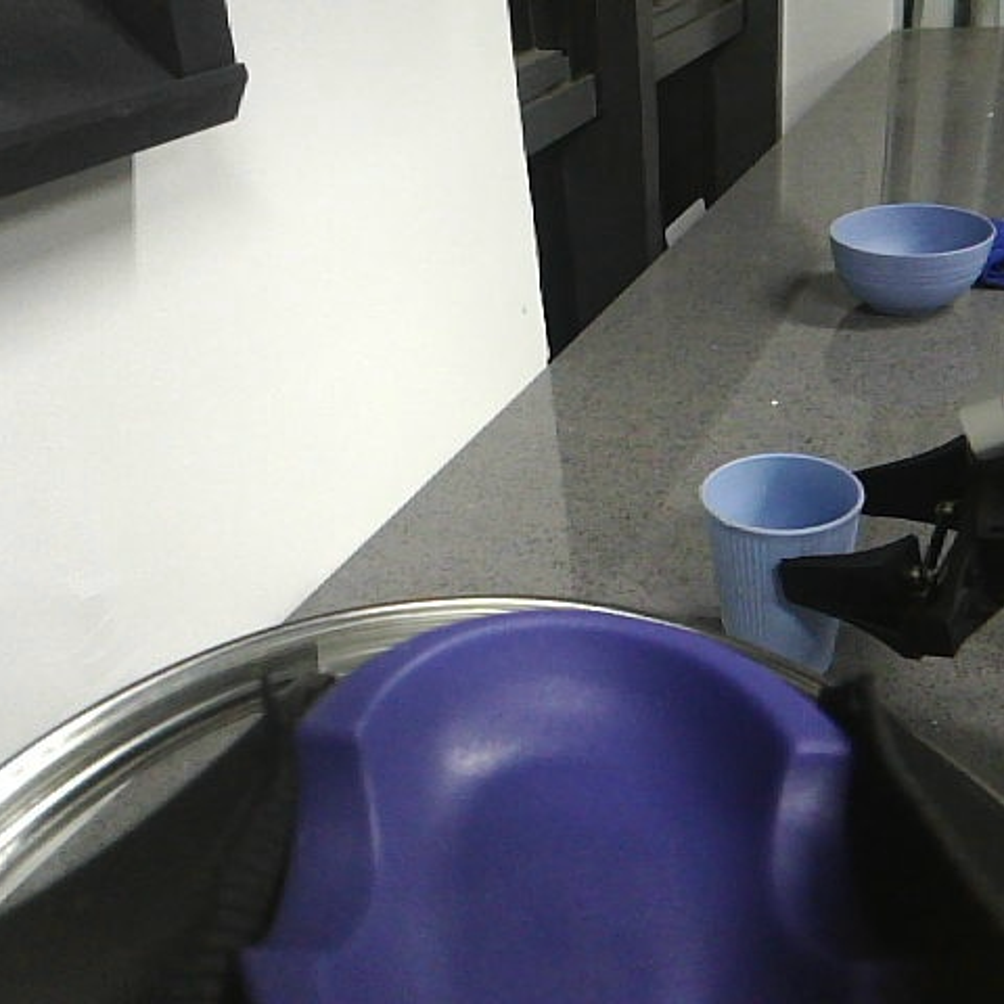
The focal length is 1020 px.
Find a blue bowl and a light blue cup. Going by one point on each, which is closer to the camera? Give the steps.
Blue bowl: at (913, 281), depth: about 88.1 cm
Light blue cup: at (779, 507), depth: about 53.8 cm
Depths: 53.8 < 88.1
Closer: light blue cup
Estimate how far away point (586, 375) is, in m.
0.884
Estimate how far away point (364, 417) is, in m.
0.681
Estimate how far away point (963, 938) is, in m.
0.073
